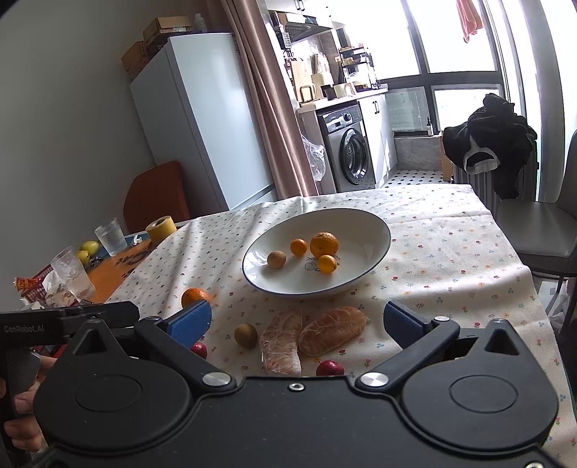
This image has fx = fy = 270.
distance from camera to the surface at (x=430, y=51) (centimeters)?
190.9 cm.

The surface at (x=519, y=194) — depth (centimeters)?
89.8 cm.

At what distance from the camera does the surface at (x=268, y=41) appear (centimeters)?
112.8 cm.

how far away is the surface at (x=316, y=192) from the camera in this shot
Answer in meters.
1.540 m.

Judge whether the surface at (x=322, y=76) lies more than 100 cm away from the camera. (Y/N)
Y.

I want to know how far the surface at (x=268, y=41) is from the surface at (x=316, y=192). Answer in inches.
35.7 in.

